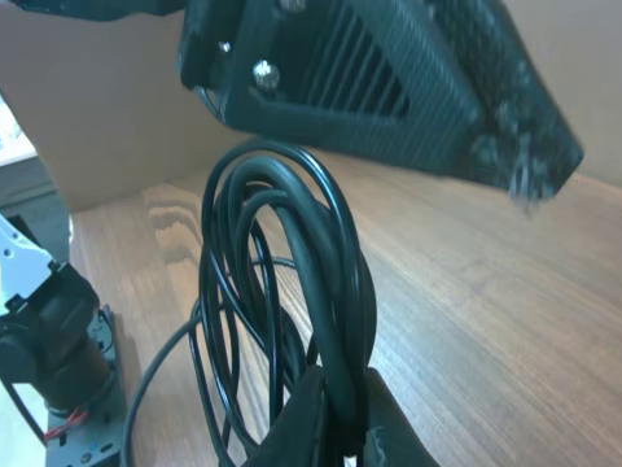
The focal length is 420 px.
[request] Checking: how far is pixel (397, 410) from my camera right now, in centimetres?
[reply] The range from the camera to pixel (397, 410) is 7.0 cm.
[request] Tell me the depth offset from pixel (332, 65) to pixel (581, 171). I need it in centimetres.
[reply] Subtracting the depth of pixel (332, 65) from that of pixel (581, 171) gives 56.6 cm.
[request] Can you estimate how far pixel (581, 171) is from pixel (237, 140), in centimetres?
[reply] Measured point to point, pixel (237, 140) and pixel (581, 171) are 69.4 cm apart.
